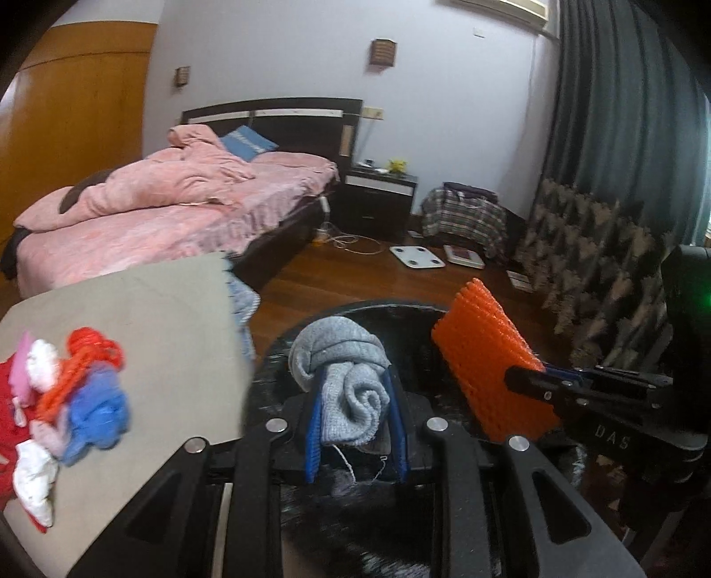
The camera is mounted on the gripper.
### How far off is the surface at column 354, row 220 from whoever took this picture?
A) 1.1 meters
B) 0.7 meters
C) 1.9 meters
D) 3.1 meters
C

### Is the camera more than 0.063 meters away from the surface at column 143, row 451?
A) Yes
B) No
A

### what is distance of the surface at column 327, row 138 to the camera
A) 0.4 meters
B) 1.9 meters
C) 0.9 meters
B

### Which is farther out, the surface at column 181, row 275 or the surface at column 507, row 422?
A) the surface at column 181, row 275
B) the surface at column 507, row 422
A

### what is distance of the surface at column 343, row 234 to the camera
A) 3.9 meters
B) 1.9 meters
C) 7.9 meters
B

### How far is the surface at column 327, row 138 from the surface at column 343, row 234?
A) 0.3 meters
B) 0.5 meters
C) 0.8 meters
C

### how far away is the surface at column 284, row 143 from the camera in this shot
A) 3.9 meters
B) 0.5 meters
C) 0.9 meters
D) 1.9 meters
D

### The surface at column 143, row 451 and the surface at column 284, row 143: distance?
A) 1.7 meters
B) 3.2 meters
C) 2.3 meters
D) 1.2 meters
C

